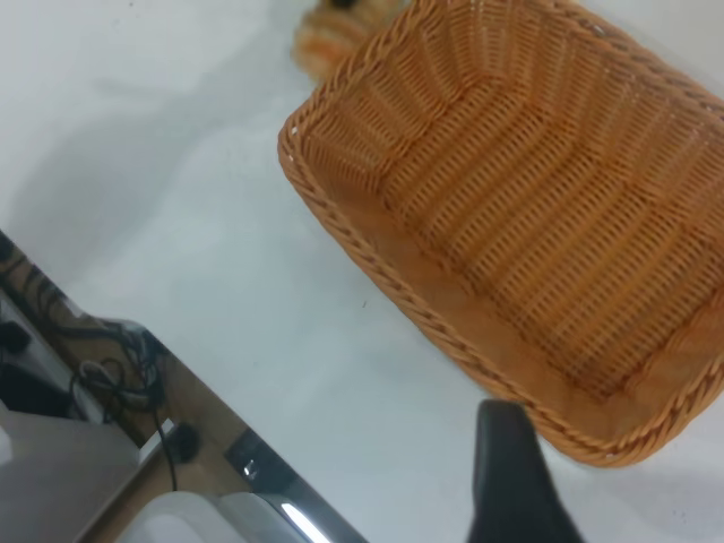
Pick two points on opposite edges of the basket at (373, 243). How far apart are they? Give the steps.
Real size ~ 21.1 cm
Opposite edges: (427, 337), (676, 70)
Apparent size = sqrt((676 - 427)**2 + (337 - 70)**2) = 365 px
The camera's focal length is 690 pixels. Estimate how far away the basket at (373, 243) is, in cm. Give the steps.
Depth = focal length * real size / apparent size = 690 * 21.1 / 365 = 39.9 cm
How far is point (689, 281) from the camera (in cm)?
43.5
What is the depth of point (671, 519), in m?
0.41
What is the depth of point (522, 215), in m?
0.47
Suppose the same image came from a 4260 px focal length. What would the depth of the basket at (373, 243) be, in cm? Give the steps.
Depth = focal length * real size / apparent size = 4260 * 21.1 / 365 = 246.3 cm
